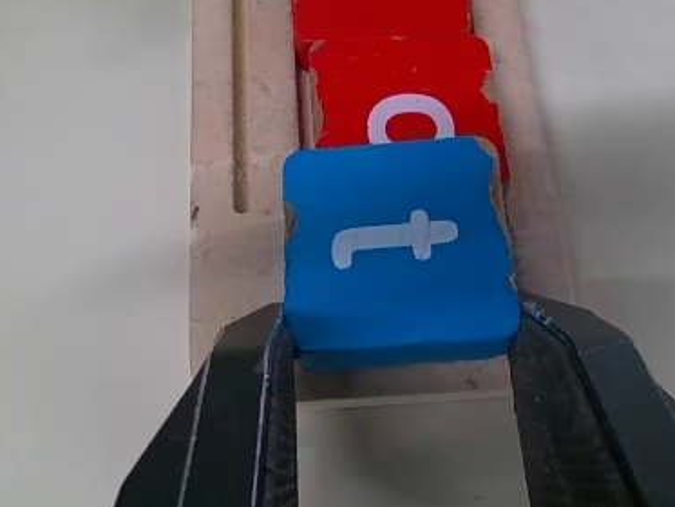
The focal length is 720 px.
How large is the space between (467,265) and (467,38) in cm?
4.7

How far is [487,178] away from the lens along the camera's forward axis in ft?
0.329

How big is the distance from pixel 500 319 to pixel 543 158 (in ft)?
0.136

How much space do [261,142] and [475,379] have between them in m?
0.053

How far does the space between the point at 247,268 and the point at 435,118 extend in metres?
0.039

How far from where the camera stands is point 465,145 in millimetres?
103

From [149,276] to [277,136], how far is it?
3.2cm

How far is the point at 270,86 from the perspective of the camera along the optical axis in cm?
12.7

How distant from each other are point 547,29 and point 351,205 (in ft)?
0.213

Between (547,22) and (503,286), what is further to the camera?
(547,22)

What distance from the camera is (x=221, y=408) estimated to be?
0.230 ft

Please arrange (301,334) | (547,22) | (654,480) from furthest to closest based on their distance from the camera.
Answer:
1. (547,22)
2. (301,334)
3. (654,480)

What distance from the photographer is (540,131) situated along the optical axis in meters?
0.124

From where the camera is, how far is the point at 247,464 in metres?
0.064

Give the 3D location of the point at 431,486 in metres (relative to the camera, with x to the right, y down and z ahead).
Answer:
(0.014, 0.033, 0.101)

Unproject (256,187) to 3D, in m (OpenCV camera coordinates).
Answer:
(-0.013, -0.011, 0.119)

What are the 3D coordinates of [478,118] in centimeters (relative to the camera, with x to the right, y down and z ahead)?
(2.3, -2.2, 11.7)

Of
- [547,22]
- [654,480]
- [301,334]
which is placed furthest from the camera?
[547,22]

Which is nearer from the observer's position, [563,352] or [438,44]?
[563,352]

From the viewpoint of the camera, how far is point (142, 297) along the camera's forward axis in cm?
12.0

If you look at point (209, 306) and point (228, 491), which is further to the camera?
point (209, 306)

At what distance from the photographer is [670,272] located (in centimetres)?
11.7

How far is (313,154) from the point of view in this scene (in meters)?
0.104
